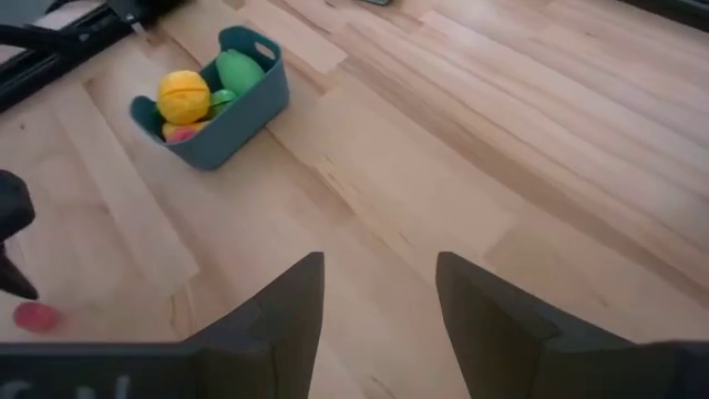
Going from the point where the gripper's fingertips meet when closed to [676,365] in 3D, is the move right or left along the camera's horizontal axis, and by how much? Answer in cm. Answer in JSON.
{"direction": "right", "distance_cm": 2.3}

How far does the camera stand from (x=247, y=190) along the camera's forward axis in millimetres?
364

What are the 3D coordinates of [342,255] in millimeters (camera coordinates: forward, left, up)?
(314, 7, -46)

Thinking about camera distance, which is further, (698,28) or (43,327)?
(698,28)

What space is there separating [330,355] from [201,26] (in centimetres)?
48.4

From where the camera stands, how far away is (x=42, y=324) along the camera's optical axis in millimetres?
321

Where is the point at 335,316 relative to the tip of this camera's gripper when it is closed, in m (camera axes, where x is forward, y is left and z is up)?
(0.182, 0.024, -0.074)

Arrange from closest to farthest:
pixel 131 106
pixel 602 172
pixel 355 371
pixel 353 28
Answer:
1. pixel 355 371
2. pixel 602 172
3. pixel 131 106
4. pixel 353 28

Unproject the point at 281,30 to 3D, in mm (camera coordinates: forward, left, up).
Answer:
(478, 93, 230)

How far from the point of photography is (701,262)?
265 mm

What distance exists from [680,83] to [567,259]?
22.1cm

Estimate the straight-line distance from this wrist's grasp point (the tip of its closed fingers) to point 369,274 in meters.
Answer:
0.20

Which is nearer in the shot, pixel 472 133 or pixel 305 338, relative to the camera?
pixel 305 338

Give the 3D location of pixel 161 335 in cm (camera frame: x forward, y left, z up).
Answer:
(30.8, 16.4, -11.5)

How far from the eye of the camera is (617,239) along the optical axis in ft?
0.93

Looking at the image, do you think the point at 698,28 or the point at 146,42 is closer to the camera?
the point at 698,28

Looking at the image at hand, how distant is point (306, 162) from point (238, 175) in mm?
73

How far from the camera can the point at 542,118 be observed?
0.35 meters

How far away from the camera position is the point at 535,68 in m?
0.38

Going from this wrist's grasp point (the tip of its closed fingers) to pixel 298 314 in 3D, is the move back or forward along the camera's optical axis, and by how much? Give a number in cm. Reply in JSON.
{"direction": "back", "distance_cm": 3.8}

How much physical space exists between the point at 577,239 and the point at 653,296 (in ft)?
0.20

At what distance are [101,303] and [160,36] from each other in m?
0.39

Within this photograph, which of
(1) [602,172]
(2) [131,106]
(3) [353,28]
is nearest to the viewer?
(1) [602,172]

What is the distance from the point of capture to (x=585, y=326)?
0.06 meters

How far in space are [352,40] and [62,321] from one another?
0.43 meters

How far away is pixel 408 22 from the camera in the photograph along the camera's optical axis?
44.3 centimetres

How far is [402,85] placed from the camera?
1.298 ft
